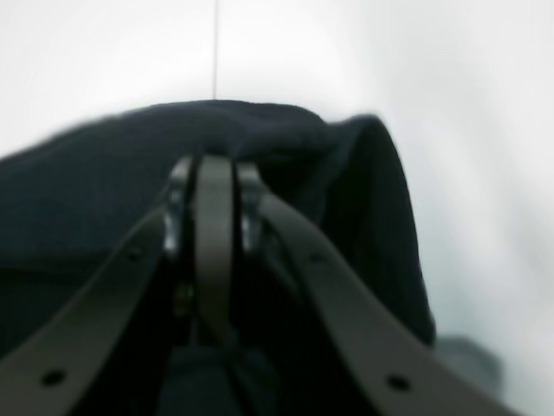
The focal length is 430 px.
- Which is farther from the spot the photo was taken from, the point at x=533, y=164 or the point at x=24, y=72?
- the point at x=24, y=72
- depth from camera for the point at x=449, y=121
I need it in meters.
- 0.212 m
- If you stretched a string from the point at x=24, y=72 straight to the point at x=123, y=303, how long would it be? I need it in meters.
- 0.233 m
